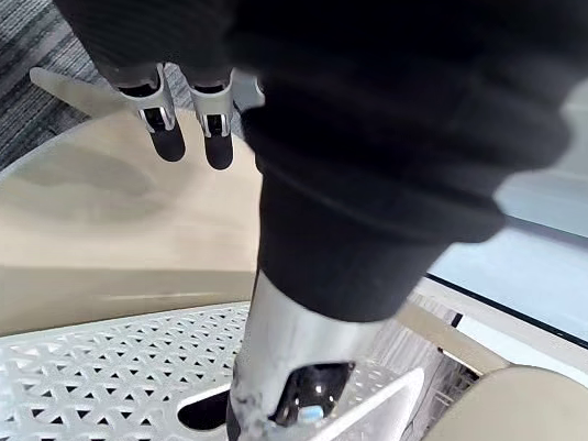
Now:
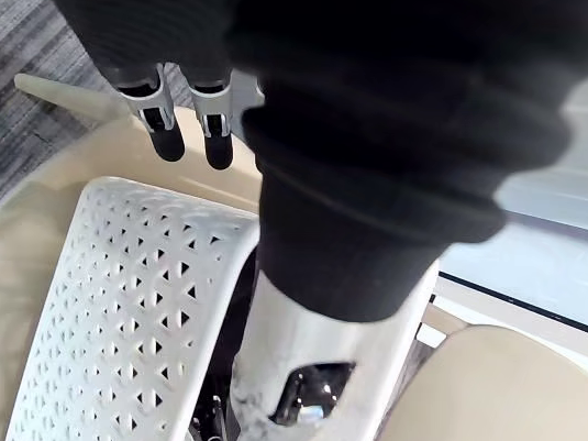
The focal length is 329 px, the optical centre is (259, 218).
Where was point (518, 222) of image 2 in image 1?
[570, 243]
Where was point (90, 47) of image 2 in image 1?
on the gripper
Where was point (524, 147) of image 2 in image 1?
on the gripper
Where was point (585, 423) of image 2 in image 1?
out of view
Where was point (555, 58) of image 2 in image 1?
on the gripper
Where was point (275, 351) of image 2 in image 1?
on the gripper
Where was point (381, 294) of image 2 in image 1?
on the gripper
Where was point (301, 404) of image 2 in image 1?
on the gripper
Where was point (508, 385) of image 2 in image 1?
[554, 439]
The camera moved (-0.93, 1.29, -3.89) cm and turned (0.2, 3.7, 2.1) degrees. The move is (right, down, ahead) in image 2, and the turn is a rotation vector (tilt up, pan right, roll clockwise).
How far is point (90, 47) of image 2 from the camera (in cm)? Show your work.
Match in image 1: it moves with the camera, so can't triangulate
Estimated depth: about 6.6 cm
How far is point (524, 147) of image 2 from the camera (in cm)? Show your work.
Match in image 1: it moves with the camera, so can't triangulate
Estimated depth: about 4.7 cm
